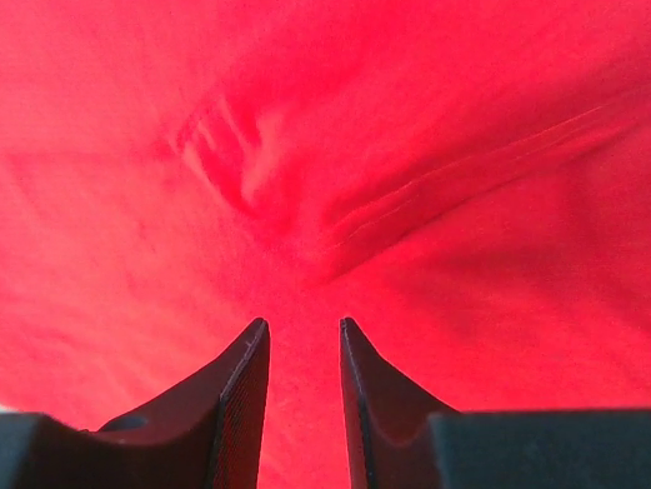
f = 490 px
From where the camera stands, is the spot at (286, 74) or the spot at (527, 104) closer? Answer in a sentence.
The spot at (527, 104) is closer to the camera.

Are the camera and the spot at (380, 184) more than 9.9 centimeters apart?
Yes.

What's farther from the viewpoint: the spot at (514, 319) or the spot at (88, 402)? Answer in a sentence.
That's the spot at (88, 402).

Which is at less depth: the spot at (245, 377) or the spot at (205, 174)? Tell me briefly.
Looks like the spot at (245, 377).

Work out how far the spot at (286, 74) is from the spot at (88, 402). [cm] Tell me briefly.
Looks like 27.3 centimeters.

